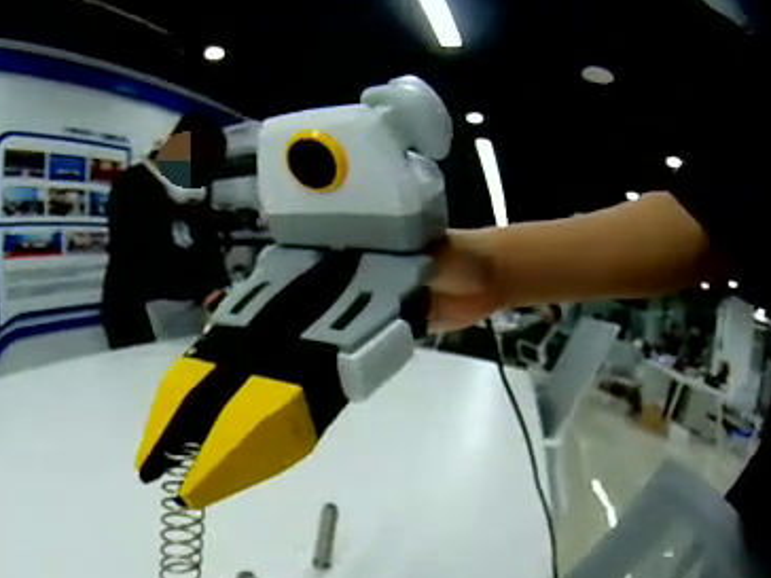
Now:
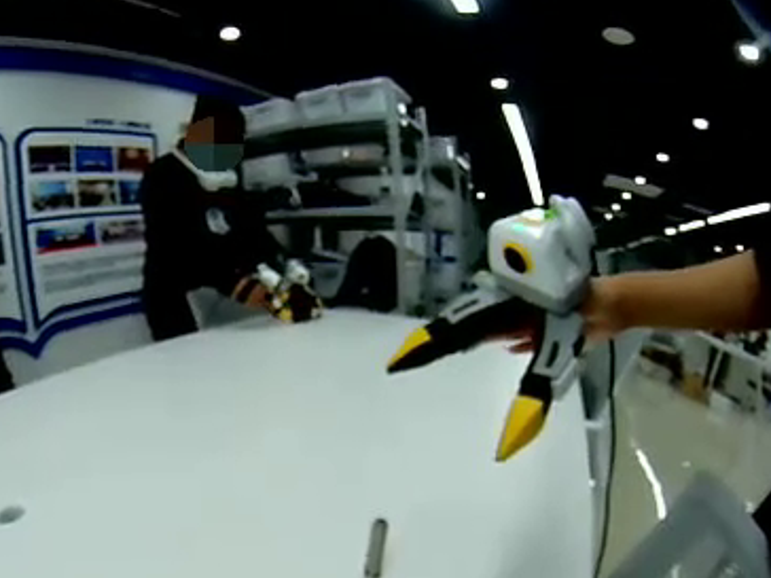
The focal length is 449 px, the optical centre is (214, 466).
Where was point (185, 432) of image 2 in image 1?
[134, 429]
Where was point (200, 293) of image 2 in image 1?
[158, 304]
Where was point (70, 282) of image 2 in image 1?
[33, 290]
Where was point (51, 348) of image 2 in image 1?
[9, 354]
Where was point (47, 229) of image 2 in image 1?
[15, 234]
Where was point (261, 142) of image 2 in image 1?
[234, 163]
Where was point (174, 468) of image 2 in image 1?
[120, 460]
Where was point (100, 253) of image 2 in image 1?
[65, 262]
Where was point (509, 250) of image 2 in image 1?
moved
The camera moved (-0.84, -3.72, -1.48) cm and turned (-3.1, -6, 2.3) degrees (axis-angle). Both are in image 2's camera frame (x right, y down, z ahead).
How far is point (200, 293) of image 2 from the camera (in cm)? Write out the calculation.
Same point in image 1: (158, 304)
Lens distortion: too large to triangulate
Depth ~ 147.9 cm
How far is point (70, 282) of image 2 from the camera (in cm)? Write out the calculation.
Same point in image 1: (33, 290)
Lens distortion: too large to triangulate
Depth ~ 219.6 cm
